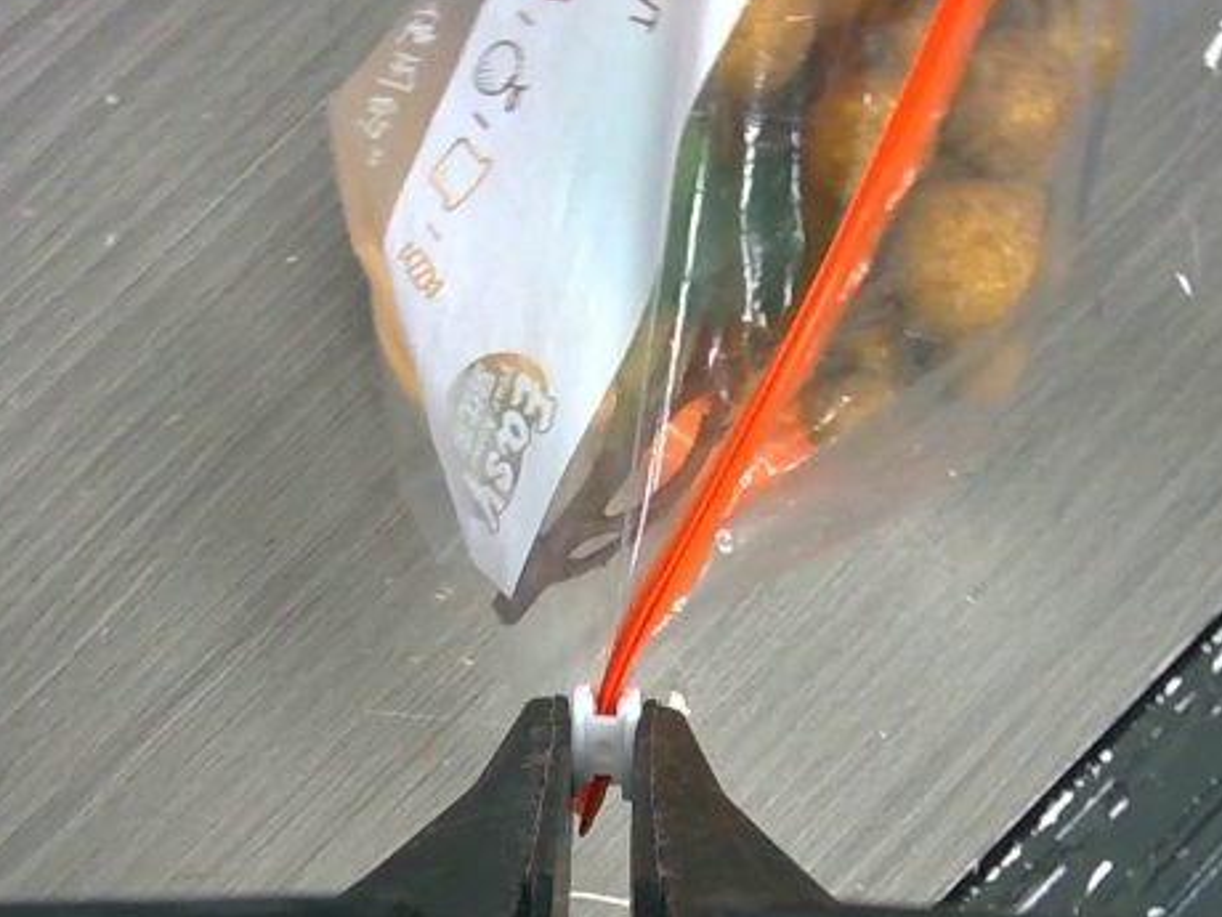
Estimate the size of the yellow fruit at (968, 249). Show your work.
Physical span ≈ 2.6 cm
Endpoints: (964, 335), (973, 178)
Span in the image = √((973 - 964)² + (335 - 178)²) = 157 px
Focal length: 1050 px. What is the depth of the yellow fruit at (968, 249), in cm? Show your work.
Depth = focal length × physical span / span in the image = 1050 × 2.6 / 157 = 17.4 cm
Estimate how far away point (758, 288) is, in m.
0.15
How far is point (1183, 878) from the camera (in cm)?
37.5
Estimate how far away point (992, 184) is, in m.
0.18
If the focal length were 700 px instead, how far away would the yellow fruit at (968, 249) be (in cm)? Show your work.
Depth = focal length × physical span / span in the image = 700 × 2.6 / 157 = 11.6 cm
